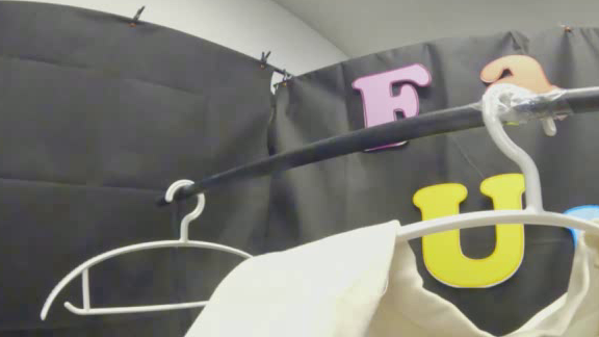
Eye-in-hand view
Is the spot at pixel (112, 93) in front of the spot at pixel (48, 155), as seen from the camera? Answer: no
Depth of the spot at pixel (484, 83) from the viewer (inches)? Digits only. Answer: 33.9
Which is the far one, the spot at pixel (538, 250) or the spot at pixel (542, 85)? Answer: spot at pixel (542, 85)
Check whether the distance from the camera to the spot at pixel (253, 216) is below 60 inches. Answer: yes
